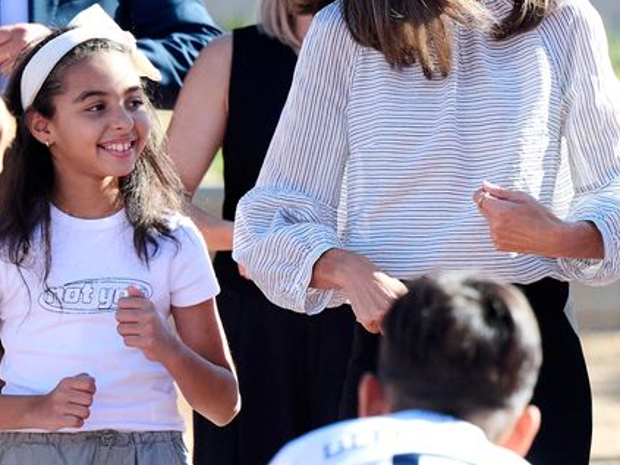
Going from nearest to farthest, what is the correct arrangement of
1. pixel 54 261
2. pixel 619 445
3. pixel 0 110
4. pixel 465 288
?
pixel 465 288 < pixel 0 110 < pixel 54 261 < pixel 619 445

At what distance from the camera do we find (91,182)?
24.5 ft

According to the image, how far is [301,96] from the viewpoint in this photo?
6.89 metres

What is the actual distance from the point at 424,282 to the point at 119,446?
2150 millimetres

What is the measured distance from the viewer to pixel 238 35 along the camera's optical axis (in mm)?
8484

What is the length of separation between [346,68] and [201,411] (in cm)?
83

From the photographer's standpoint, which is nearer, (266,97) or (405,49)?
(405,49)

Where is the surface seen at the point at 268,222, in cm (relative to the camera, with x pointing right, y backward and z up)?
(-7, -676, 2)

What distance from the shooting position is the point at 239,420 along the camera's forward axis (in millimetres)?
8258

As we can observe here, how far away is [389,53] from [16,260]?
94cm

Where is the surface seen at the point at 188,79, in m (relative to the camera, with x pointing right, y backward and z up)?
(-0.26, -8.51, 0.33)

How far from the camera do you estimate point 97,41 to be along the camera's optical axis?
24.8ft

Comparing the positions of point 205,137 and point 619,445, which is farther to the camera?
point 619,445

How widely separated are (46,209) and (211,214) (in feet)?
4.82

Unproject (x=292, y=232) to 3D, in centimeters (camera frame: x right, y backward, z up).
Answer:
(-3, -663, 0)

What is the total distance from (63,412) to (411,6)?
0.96 meters

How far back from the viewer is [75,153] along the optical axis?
7406 millimetres

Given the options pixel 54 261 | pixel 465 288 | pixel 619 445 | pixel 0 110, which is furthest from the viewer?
pixel 619 445

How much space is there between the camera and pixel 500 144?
6773mm

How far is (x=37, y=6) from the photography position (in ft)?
29.3

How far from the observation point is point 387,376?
16.8 feet

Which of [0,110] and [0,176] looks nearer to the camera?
[0,110]

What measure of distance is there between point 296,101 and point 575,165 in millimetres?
523
